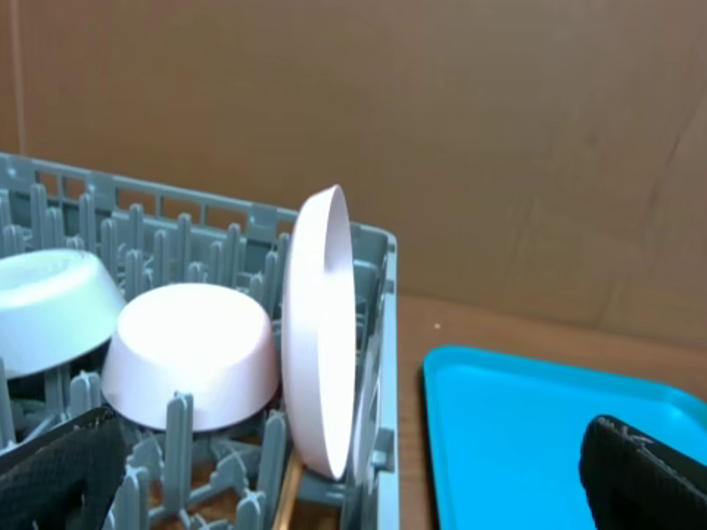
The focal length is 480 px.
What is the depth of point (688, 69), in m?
0.52
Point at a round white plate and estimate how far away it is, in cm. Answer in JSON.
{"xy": [318, 309], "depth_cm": 22.9}
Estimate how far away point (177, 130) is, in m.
0.58
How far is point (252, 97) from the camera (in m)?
0.56
